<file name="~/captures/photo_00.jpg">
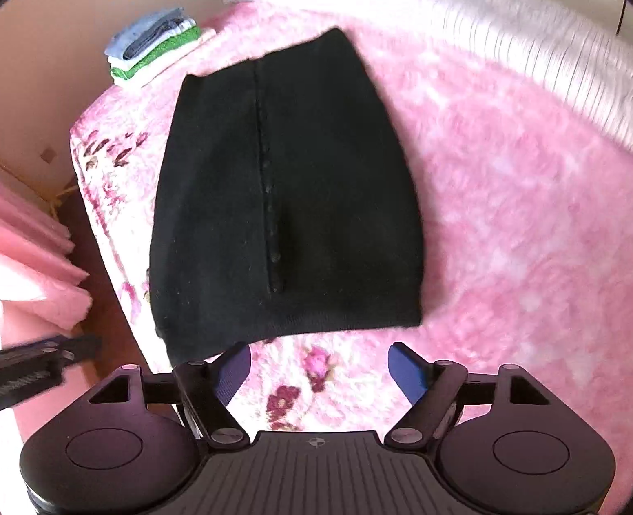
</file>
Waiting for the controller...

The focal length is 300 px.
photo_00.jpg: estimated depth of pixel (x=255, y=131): 17.6 inches.
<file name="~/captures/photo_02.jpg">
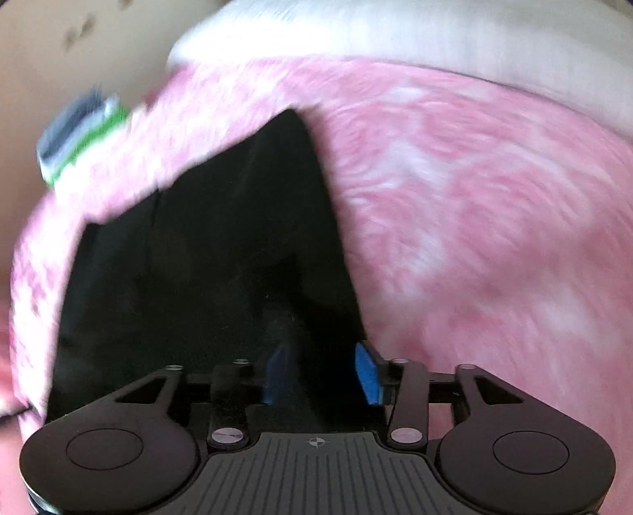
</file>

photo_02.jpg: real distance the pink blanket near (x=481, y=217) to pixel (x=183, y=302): 8.7 inches.
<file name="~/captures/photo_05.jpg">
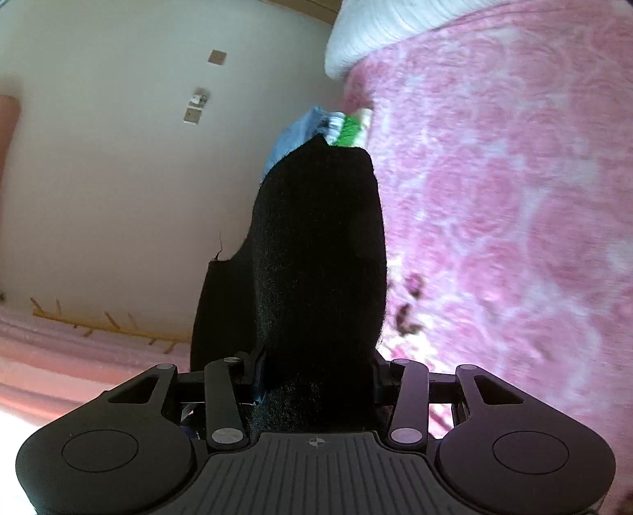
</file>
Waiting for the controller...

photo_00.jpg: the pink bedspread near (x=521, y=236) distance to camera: 12.5 inches.
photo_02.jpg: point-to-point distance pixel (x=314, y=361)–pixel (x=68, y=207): 22.9 inches.
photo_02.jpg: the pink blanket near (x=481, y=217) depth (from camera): 7.6 inches.
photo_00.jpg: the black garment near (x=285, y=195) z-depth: 15.3 inches.
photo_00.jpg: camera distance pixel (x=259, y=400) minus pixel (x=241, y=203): -3.5 inches.
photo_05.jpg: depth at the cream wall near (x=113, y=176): 52.3 inches.
